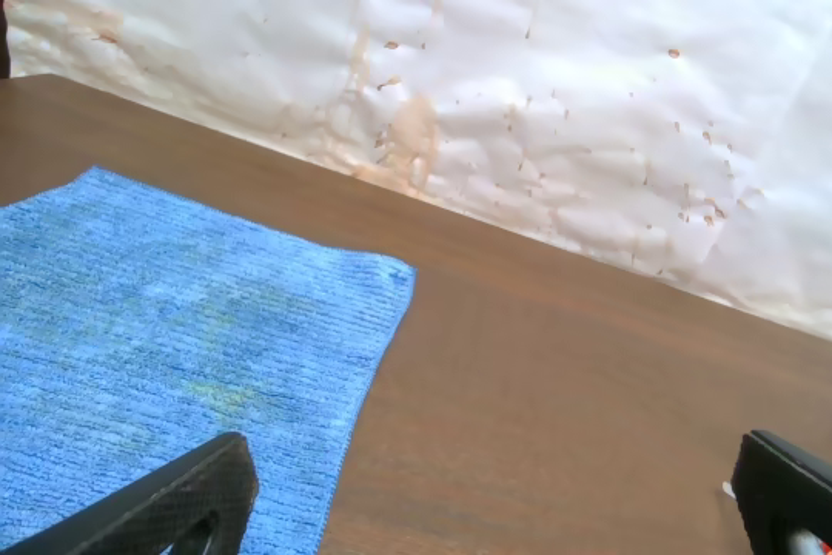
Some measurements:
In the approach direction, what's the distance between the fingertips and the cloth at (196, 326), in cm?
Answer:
19.2 cm from the fingertips.
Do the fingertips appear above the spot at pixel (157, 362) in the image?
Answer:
No.
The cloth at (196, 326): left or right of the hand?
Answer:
It's left for the cloth at (196, 326).
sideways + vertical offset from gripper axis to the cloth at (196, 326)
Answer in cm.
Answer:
Go 19.9 cm to the left and 9.7 cm down.
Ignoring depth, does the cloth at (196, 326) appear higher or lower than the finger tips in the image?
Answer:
The cloth at (196, 326) is higher in the image.
